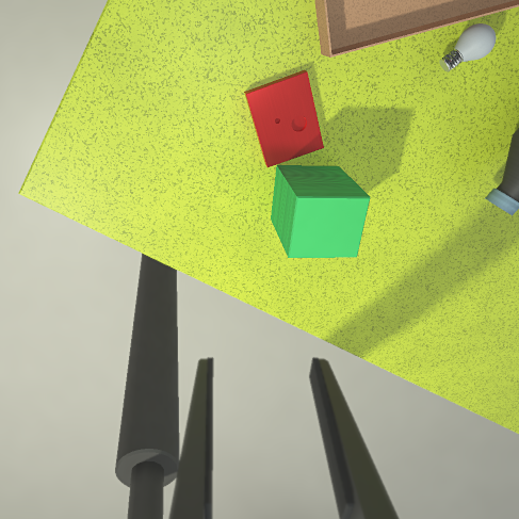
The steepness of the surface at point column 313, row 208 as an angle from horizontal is 0°.
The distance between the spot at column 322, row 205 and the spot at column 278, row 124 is 9.3 cm.
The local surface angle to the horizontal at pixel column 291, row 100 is 0°.
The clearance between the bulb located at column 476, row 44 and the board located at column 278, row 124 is 11.6 cm.
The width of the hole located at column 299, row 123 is 1.5 cm.
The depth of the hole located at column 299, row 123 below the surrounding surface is 0.5 cm.
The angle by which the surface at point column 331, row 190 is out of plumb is 0°.
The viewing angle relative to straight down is 32°.
